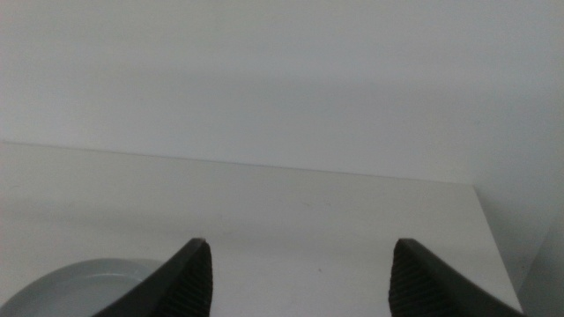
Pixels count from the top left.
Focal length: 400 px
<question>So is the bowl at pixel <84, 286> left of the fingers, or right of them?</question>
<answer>Looks like left.</answer>
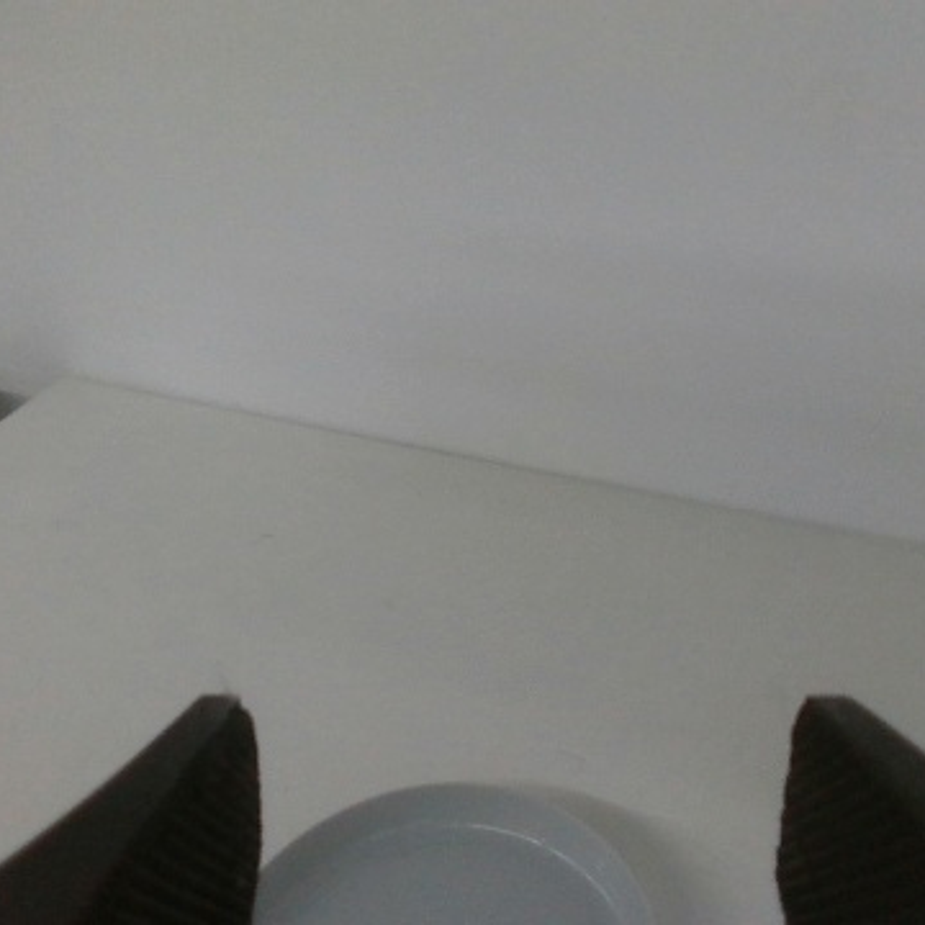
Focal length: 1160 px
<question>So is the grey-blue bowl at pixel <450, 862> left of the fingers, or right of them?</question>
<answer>Looks like left.</answer>
